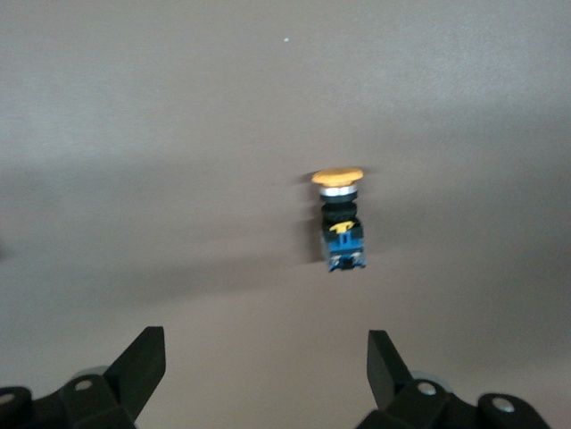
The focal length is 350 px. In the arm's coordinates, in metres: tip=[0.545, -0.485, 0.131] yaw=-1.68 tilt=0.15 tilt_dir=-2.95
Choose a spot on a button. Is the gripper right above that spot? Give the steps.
Button: pixel (338, 219)
Where the gripper would land: (268, 253)
Gap right in the image: about 0.054 m
Gap up in the image: about 0.036 m
Image right, in the arm's axes = (cos(yaw), sin(yaw)) = (cos(-1.68), sin(-1.68)) = (-0.109, -0.994)
Image up, in the arm's axes = (-sin(yaw), cos(yaw)) = (0.994, -0.109)
Move = gap right * image right + gap up * image up = 0.054 * (-0.109, -0.994) + 0.036 * (0.994, -0.109) = (0.030, -0.058) m
New position = tip + move = (0.545, -0.485) + (0.030, -0.058) = (0.575, -0.543) m
Distance to move = sqrt(0.030^2 + (-0.058)^2) = 0.065 m
Lined up (within 0.02 m)? 0.065 >= 0.02, so no
